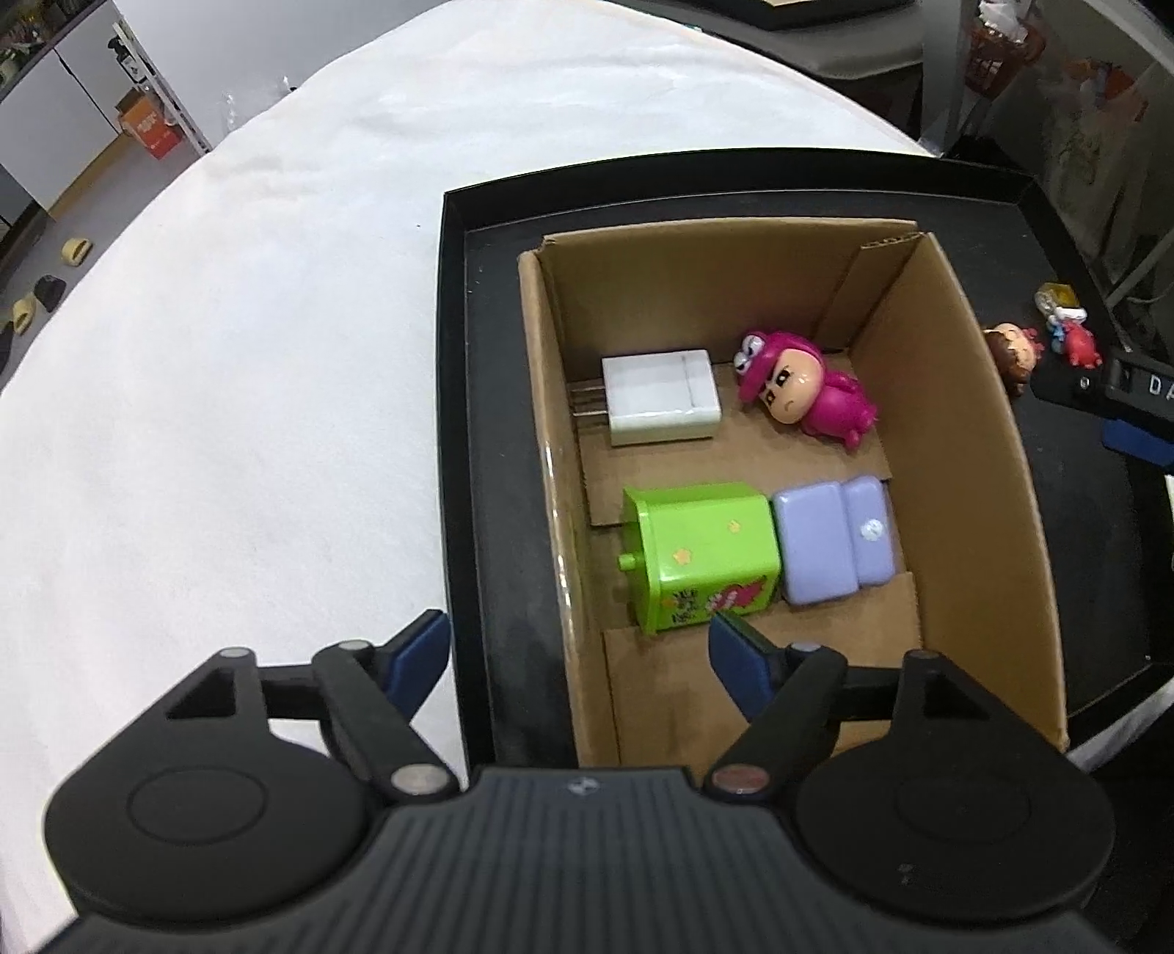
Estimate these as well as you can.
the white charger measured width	4.5 centimetres.
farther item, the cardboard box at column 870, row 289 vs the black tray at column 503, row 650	The black tray.
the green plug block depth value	17.4 centimetres.
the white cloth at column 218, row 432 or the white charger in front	The white charger.
